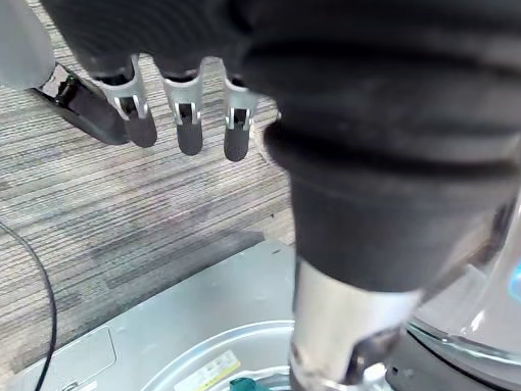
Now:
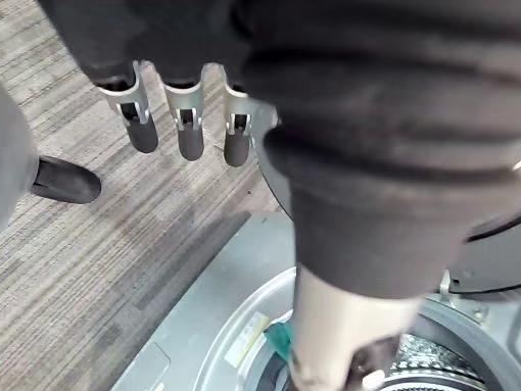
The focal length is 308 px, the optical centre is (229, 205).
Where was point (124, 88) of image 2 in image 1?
on the gripper
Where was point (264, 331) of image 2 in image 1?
[229, 380]
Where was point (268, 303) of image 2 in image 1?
[245, 348]
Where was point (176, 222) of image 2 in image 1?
[186, 213]
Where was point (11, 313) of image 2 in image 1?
out of view
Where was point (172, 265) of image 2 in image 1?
[162, 256]
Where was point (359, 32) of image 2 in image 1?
on the gripper
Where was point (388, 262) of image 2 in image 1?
on the gripper
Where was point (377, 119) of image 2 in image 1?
on the gripper
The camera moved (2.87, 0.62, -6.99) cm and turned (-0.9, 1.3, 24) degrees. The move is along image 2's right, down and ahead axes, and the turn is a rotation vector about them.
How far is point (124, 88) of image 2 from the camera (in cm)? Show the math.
In image 1: it moves with the camera, so can't triangulate
Depth ≈ 10.9 cm
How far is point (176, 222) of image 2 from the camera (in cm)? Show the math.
In image 1: (186, 213)
Lens distortion: small
With the camera's turn undone = (186, 213) rotated by (0.9, -1.3, -24) degrees = (185, 227)
Parallax in x = 185 - 176 = 9 px, too small to triangulate
Depth ≈ 64.3 cm
